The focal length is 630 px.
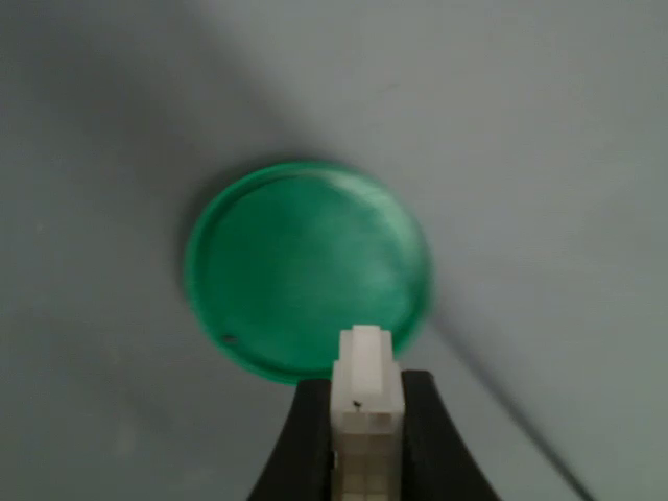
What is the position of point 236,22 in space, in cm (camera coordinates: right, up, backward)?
(-3.1, 7.3, -20.5)

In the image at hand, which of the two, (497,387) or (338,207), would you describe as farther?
(497,387)

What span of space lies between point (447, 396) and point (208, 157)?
13.0 centimetres

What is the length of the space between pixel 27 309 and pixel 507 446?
0.193 meters

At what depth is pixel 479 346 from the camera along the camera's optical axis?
0.799 feet

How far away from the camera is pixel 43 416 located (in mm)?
249

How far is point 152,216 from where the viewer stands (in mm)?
224

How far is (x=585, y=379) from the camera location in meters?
0.249

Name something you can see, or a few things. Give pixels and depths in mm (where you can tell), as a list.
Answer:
- white terminal (365, 401)
- green lid (308, 266): 228 mm

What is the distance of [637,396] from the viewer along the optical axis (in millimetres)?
252

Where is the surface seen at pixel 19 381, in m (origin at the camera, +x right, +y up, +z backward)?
(-0.120, -0.050, -0.244)

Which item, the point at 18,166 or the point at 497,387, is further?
the point at 497,387

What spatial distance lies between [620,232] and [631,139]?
33 mm

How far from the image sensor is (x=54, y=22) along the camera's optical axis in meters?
0.202

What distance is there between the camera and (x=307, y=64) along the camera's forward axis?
0.209 metres

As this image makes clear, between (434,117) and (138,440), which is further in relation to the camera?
(138,440)

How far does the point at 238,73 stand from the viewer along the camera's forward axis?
0.687 feet

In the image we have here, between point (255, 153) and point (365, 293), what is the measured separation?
0.064 meters
